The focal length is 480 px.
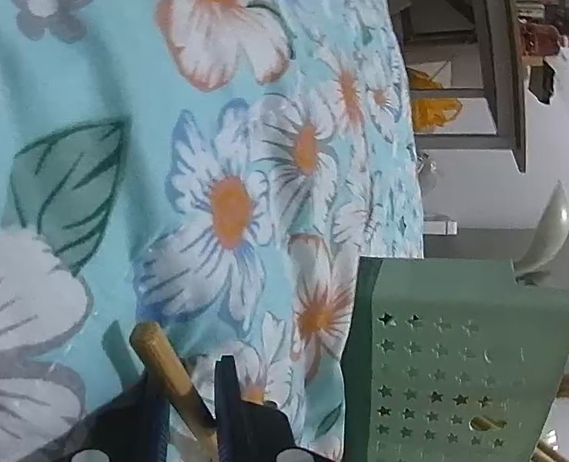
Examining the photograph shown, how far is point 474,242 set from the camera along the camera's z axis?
232.4cm

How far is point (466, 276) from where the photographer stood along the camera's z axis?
0.257 meters

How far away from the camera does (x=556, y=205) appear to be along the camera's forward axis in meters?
0.250

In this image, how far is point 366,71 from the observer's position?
30.8 cm

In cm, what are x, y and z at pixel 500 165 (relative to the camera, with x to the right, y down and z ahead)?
(112.4, -33.7, 224.4)

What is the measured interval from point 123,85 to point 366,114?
0.730 ft

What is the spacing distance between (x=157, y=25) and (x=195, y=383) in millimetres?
86

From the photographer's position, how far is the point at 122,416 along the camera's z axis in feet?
0.278

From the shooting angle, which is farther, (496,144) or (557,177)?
(557,177)

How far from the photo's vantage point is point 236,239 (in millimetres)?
127

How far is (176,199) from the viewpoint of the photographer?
0.100 meters

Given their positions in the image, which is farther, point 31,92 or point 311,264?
point 311,264

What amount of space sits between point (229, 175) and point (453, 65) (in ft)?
7.355

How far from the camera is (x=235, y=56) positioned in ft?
0.397

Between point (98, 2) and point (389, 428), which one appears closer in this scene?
point (98, 2)

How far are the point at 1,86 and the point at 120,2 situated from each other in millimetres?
36

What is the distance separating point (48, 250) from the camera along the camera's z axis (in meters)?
0.071

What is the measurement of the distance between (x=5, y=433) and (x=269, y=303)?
0.329 feet

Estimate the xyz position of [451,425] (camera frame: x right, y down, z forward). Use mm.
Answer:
(112, 121, 274)

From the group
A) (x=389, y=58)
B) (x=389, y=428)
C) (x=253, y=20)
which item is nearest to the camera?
(x=253, y=20)

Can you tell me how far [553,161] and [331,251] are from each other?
2.404 metres

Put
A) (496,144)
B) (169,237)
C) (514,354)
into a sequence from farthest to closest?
(496,144) > (514,354) > (169,237)

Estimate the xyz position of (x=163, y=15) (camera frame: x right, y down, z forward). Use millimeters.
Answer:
(-25, -49, 97)
